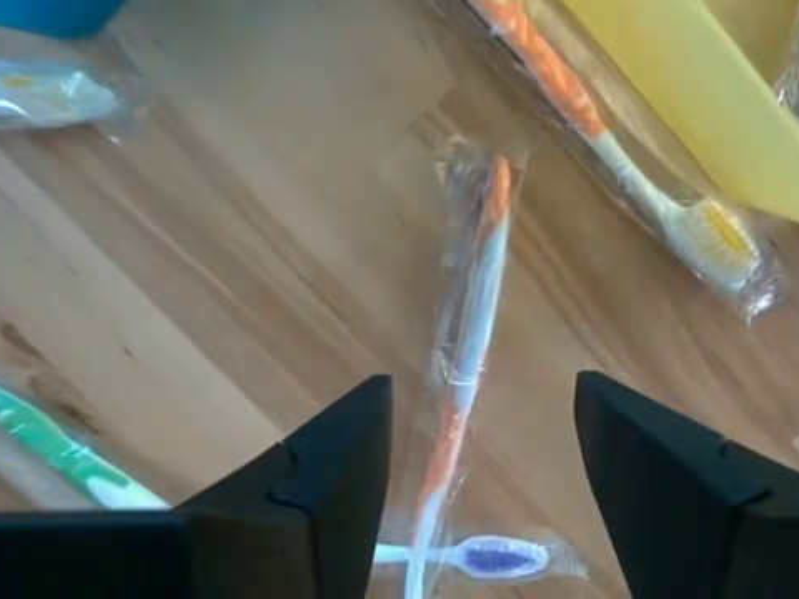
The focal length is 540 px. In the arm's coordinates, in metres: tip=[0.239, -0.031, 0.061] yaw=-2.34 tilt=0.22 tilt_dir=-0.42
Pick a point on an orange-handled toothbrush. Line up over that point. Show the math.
Orange-handled toothbrush: pixel (466, 285)
Going straight down, the gripper lands at: (490, 326)
Offset right in the picture ≈ -0.008 m
Offset up in the picture ≈ 0.013 m
Picture right, in the arm's axes = (cos(yaw), sin(yaw)) = (cos(-2.34), sin(-2.34)) = (-0.696, -0.718)
Picture up, in the arm's axes = (-sin(yaw), cos(yaw)) = (0.718, -0.696)
Move = offset right · picture right + offset up · picture up = -0.008 · (-0.696, -0.718) + 0.013 · (0.718, -0.696) = (0.015, -0.003) m
Goal = tip + move = (0.239, -0.031) + (0.015, -0.003) = (0.254, -0.034) m
Distance to move = √(0.015² + (-0.003)²) = 0.015 m
Lined up before moving (within 0.02 m)? 0.015 < 0.02, so yes
